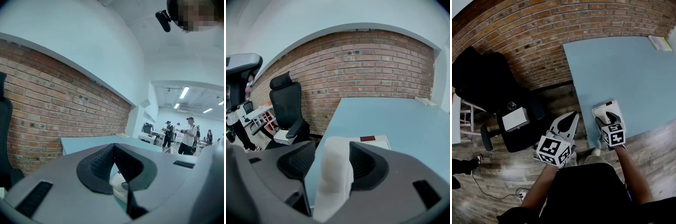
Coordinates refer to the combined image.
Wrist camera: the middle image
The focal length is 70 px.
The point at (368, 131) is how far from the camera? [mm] Roughly 304 mm.
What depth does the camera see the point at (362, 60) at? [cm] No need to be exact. It's 50 cm away.
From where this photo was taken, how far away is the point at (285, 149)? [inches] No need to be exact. It's roughly 2 in from the lens.
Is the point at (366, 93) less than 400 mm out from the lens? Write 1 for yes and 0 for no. 0
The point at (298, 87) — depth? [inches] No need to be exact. Maybe 24 in.
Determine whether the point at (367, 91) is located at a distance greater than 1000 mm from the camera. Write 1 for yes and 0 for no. 0
